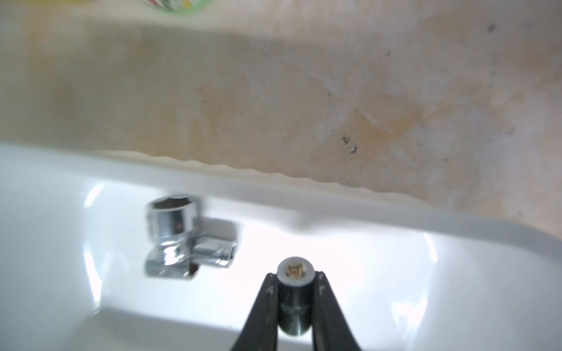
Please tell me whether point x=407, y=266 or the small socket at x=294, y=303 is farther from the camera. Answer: Point x=407, y=266
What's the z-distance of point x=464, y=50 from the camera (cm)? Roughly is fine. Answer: About 10 cm
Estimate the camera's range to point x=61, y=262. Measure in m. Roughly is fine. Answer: About 0.13 m
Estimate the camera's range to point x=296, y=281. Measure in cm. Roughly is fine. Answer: About 8 cm
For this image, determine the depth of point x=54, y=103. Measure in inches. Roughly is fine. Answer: About 5 in
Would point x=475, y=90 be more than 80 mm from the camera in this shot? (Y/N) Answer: Y
